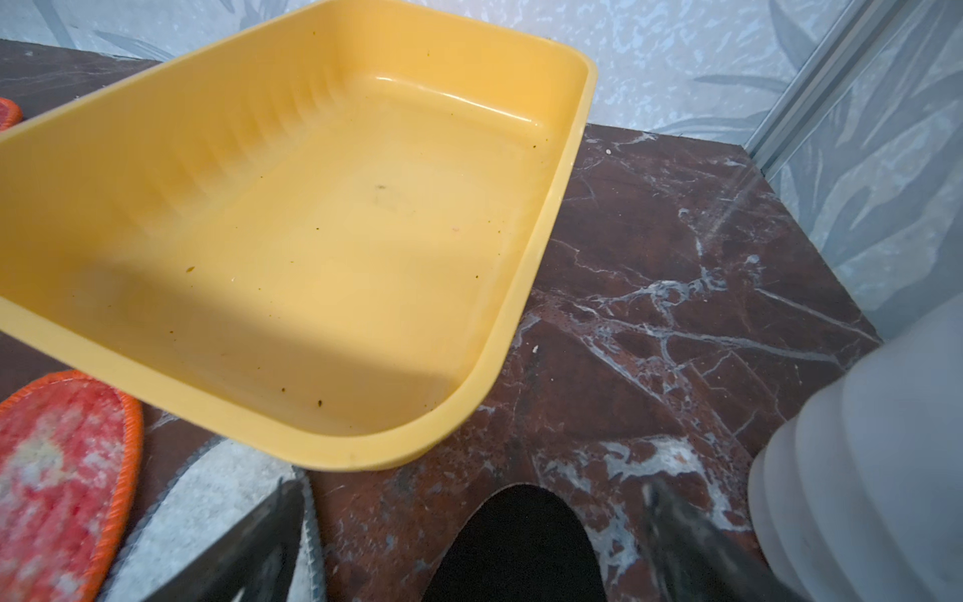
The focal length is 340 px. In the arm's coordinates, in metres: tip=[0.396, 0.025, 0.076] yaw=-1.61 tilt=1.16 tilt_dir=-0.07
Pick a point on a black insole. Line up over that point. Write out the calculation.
Black insole: at (515, 548)
Going straight down, the gripper lands at: (458, 532)
Error right in the picture ≈ 0.024 m
Error up in the picture ≈ -0.005 m
Picture right, in the arm's axes = (cos(yaw), sin(yaw)) = (cos(-1.61), sin(-1.61)) = (-0.039, -0.999)
Picture up, in the arm's axes = (-sin(yaw), cos(yaw)) = (0.999, -0.039)
Move = error right × picture right + error up × picture up = 0.024 × (-0.039, -0.999) + (-0.005) × (0.999, -0.039) = (-0.006, -0.024) m
Target = tip + move = (0.396, 0.025) + (-0.006, -0.024) = (0.390, 0.001) m
Distance to move = √((-0.006)² + (-0.024)²) = 0.025 m
Lined up already (within 0.02 m)? 0.025 ≥ 0.02, so no
